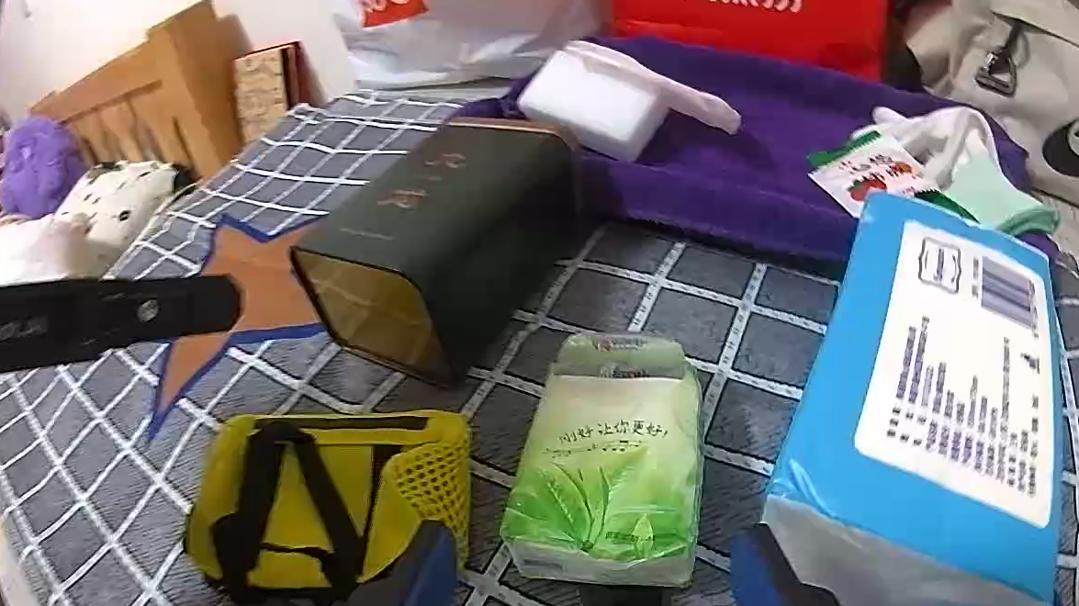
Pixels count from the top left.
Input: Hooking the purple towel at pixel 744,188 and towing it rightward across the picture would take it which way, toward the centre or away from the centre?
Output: away from the centre
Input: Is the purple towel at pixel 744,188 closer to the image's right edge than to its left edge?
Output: yes
